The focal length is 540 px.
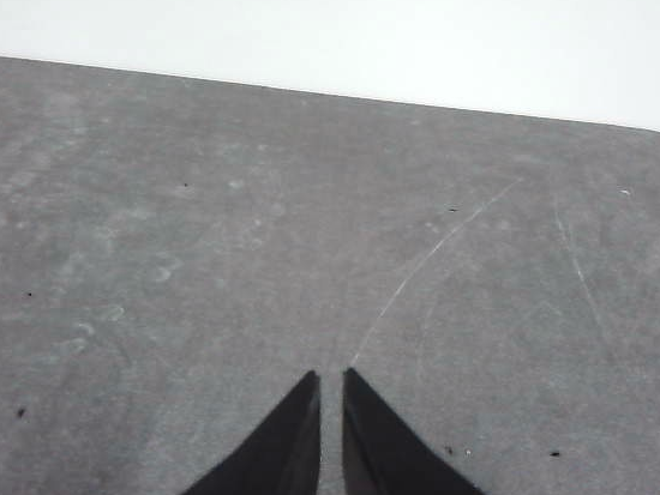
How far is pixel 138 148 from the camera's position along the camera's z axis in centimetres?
48.7

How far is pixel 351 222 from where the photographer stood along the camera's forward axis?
42.1 centimetres

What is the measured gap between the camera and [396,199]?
1.524ft

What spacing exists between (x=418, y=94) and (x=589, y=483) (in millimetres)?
510

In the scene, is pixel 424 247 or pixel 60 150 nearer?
pixel 424 247

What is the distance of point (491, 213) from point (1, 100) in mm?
482

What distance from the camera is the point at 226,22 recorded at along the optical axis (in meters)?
0.626

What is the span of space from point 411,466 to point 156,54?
2.171ft

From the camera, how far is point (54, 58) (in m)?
0.655

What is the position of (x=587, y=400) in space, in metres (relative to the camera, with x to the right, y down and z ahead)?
(0.138, 0.083, 0.290)

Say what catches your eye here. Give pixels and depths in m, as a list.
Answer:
- thin pale scratch (408, 277): 0.368 m

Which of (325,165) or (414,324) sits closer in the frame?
(414,324)

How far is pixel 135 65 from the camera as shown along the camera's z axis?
2.155 ft

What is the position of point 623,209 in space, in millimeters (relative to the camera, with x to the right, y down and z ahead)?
(266, -35, 496)

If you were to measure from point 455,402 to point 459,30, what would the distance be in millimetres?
481

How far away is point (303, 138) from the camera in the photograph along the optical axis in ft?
1.823

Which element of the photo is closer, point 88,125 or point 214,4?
point 88,125

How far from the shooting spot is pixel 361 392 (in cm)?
10.8
